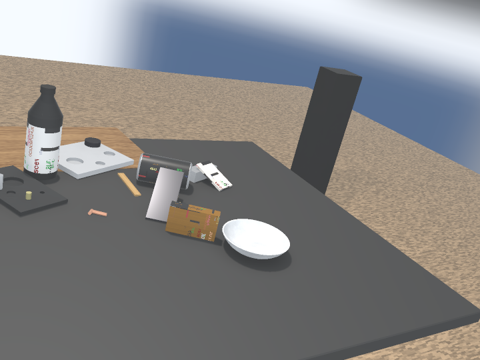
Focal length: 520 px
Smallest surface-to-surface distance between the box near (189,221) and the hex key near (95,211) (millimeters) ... 121
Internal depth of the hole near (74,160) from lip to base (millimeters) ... 8
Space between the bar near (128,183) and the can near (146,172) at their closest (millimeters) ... 16
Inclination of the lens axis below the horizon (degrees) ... 22
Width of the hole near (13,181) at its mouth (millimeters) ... 43
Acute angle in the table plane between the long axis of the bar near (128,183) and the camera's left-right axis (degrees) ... 58
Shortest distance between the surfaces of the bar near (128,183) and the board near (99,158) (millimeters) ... 22
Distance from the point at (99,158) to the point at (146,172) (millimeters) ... 147
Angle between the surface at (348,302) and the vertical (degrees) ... 90
